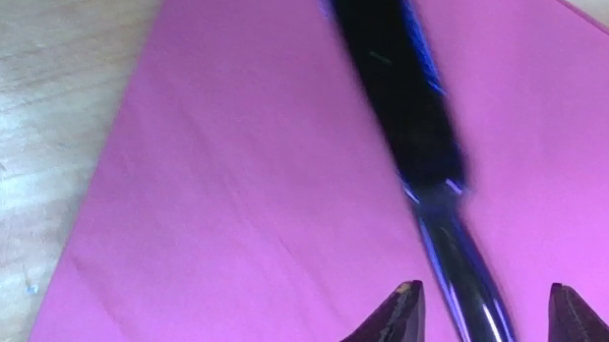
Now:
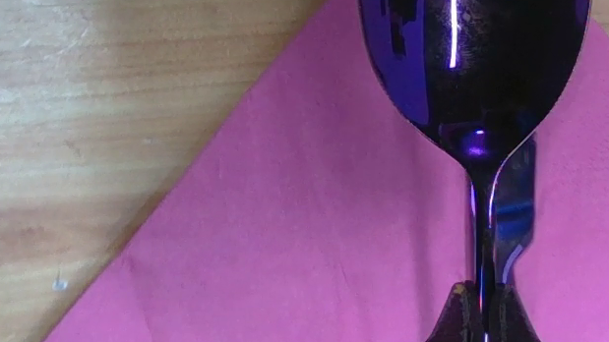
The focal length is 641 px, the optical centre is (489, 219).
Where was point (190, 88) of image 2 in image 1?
[79, 91]
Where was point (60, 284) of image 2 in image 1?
[30, 288]
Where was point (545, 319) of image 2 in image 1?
[517, 267]
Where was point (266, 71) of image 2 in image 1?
[141, 60]
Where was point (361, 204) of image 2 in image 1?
[281, 176]
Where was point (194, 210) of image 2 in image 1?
[121, 205]
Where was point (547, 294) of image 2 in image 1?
[512, 240]
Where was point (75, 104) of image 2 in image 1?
out of view
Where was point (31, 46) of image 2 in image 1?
out of view
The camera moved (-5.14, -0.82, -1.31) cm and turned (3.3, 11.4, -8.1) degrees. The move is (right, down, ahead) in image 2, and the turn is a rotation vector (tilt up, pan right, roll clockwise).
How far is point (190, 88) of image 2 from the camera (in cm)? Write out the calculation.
Same point in image 1: (79, 91)
Lens distortion: small
Corrected for the turn = (79, 91) rotated by (-3.3, -11.4, 8.1) degrees = (-97, 37)
Shift in x = -97 − 190 = -287 px
Pixels from centre = -97 − 489 = -586 px
Depth = (focal length × move right − pixels from centre × move ahead) / shift = (641 × (-5.14) − (-586) × (-1.31)) / (-287) = (-3294.74 − 767.66) / (-287) = -4062.4 / (-287) = 14.2 cm
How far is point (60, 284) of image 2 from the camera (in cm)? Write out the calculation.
Same point in image 1: (30, 288)
Lens distortion: too large to triangulate
Depth by eye ≈ 15.3 cm
